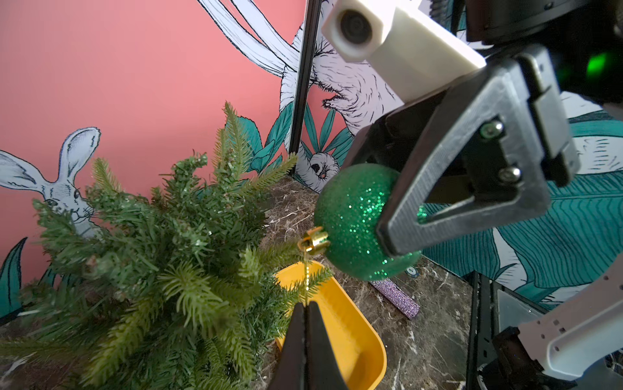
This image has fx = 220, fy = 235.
### Depth of the glittery green ball ornament located at (354, 215) from the viewer? Measure in centimeters. Say it as you would aloud.
nine centimetres

### What is the depth value of pixel (147, 175)? Measure in centimeters. Say it as you would aloud.
fifty-two centimetres

### which is nearer, pixel (374, 19) or pixel (325, 294)
pixel (374, 19)

### Can you tell how far pixel (387, 247) is from the camera? Measure in centimeters. Say it as you would aloud.
nine centimetres

### Estimate the distance that separates the glittery green ball ornament located at (354, 215) and pixel (387, 247). Measure in centimeters. Say it as you would aloud.
two centimetres

### Nearer to camera: pixel (296, 127), or pixel (415, 246)?
pixel (415, 246)

### Estimate the camera's range to pixel (529, 245). Measure in centimeters. Say it as you would aloud.
fifty-six centimetres

### Please compute the straight-line distance between pixel (415, 246) and pixel (325, 294). Measure in centimeters. Say it as you would aloud.
forty-six centimetres

